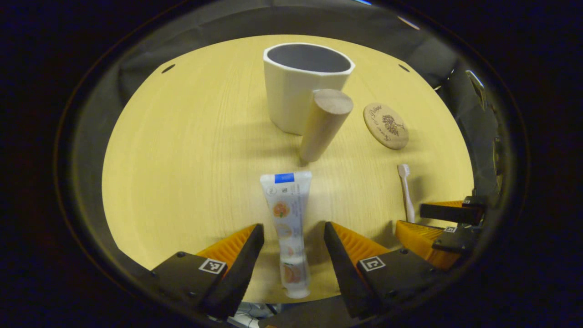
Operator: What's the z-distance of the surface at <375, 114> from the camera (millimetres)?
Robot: Maybe 196 mm.
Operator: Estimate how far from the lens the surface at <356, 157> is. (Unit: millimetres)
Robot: 177 mm from the camera.
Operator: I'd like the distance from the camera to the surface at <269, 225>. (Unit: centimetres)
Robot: Its depth is about 14.7 cm.
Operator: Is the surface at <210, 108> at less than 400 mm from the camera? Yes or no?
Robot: Yes
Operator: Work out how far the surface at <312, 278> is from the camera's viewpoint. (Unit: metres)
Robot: Roughly 0.133 m from the viewpoint.
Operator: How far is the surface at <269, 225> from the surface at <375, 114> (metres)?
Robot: It comes to 0.243 m.
